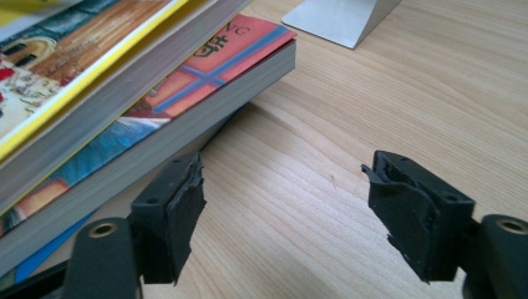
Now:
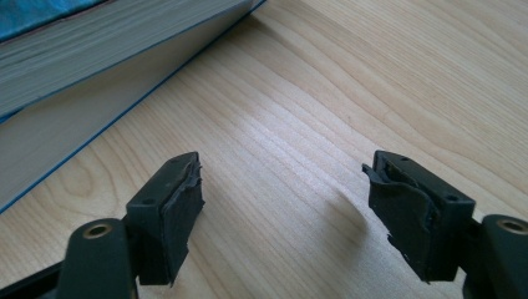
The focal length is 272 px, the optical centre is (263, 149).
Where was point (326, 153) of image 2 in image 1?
[316, 208]
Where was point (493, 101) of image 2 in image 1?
[452, 146]
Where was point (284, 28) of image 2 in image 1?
[275, 108]
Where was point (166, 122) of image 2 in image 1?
hidden
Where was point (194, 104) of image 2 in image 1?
[211, 180]
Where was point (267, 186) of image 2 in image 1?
[271, 239]
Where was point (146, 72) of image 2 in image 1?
hidden
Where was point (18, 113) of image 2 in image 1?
[98, 209]
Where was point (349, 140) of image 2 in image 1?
[333, 195]
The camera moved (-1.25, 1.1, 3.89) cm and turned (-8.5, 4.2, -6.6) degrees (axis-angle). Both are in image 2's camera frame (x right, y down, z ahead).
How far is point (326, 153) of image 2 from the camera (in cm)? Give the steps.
Same point in image 1: (316, 208)
Lens distortion: small
Corrected for the turn = (316, 208) rotated by (8.5, -4.2, 6.6) degrees = (290, 171)
Disparity in x = 290 - 326 = -36 px
Pixels from centre = 290 - 263 = 27 px
Depth = (focal length × move right - pixels from centre × move ahead) / disparity = (272 × (-1.25) - 27 × 3.89) / (-36) = (-340 - 105.03) / (-36) = -445.03 / (-36) = 12.4 cm
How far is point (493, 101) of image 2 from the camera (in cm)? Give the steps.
Same point in image 1: (452, 146)
Lens distortion: small
Corrected for the turn = (452, 146) rotated by (8.5, -4.2, 6.6) degrees = (426, 126)
Disparity in x = 426 - 493 = -67 px
Pixels from centre = 426 - 263 = 163 px
Depth = (focal length × move right - pixels from centre × move ahead) / disparity = (272 × (-1.25) - 163 × 3.89) / (-67) = (-340 - 634.07) / (-67) = -974.07 / (-67) = 14.5 cm
